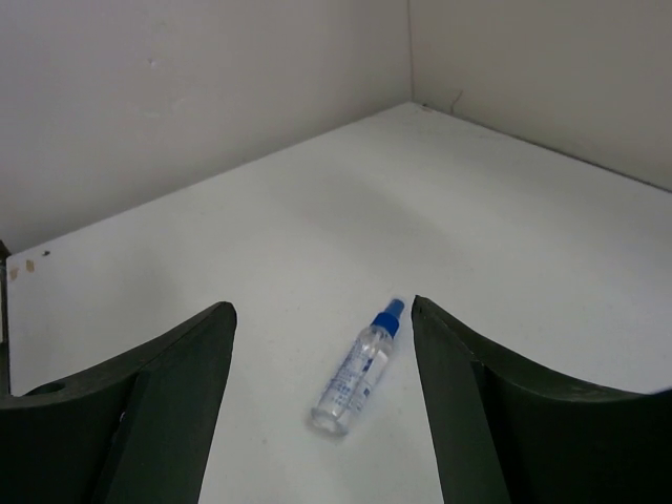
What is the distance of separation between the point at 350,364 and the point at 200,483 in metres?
0.219

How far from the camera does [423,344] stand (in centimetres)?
12.8

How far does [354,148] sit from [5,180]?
0.476m

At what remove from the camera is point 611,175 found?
0.523 metres

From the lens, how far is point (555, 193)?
1.665 ft

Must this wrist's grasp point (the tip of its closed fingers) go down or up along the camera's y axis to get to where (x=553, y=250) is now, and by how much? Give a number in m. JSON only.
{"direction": "up", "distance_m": 0.024}

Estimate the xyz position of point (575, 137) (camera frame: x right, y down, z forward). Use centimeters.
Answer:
(33.8, -16.8, 58.4)

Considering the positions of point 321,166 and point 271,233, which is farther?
point 321,166

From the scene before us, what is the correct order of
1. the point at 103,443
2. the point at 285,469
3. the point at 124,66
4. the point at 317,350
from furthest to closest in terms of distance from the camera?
the point at 124,66 > the point at 317,350 > the point at 285,469 > the point at 103,443

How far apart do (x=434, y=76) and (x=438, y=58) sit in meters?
0.033

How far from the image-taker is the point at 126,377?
0.080m

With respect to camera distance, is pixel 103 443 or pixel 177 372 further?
pixel 177 372

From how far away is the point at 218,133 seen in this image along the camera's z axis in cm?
65.2

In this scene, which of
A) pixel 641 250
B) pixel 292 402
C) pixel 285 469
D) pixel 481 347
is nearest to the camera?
pixel 481 347

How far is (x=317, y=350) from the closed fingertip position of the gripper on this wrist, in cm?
22.8

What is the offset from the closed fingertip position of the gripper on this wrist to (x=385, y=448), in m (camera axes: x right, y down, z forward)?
(0.039, 0.119, 0.145)

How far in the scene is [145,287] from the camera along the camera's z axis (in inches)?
17.92

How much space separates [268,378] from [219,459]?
7.2 cm

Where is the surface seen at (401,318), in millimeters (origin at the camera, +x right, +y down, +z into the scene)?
(59, 59, 383)

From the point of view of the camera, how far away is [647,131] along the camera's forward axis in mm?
505

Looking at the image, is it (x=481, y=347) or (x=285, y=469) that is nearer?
(x=481, y=347)

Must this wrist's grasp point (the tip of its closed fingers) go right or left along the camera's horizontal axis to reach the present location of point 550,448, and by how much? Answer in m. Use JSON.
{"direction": "right", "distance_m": 0.033}

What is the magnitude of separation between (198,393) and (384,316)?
0.851 ft

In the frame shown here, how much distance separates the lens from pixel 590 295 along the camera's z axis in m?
0.380

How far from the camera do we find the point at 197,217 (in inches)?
21.70

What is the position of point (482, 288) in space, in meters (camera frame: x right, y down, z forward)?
(0.140, 0.032, 0.402)

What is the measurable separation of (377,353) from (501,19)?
543mm
